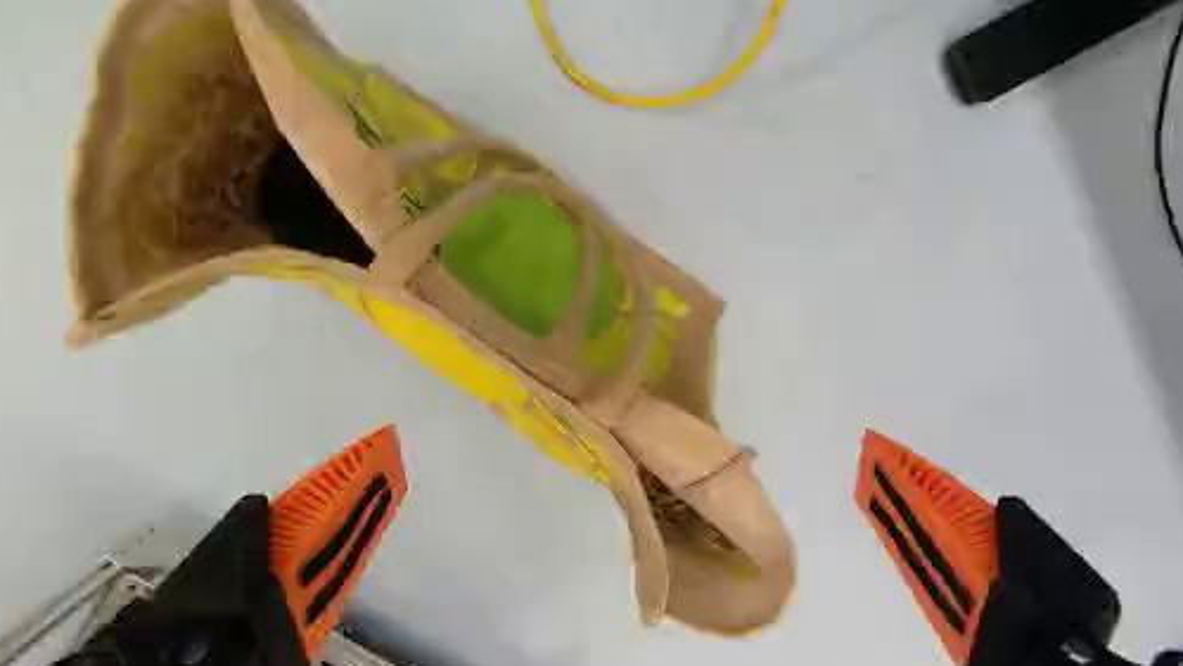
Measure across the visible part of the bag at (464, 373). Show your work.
Actual span ≈ 45.0 cm
Endpoints: (96, 90), (776, 613)
Apparent span = √((776 − 96)² + (613 − 90)²) = 858 px
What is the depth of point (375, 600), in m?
0.65
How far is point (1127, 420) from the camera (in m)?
0.67
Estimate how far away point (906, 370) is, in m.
0.64
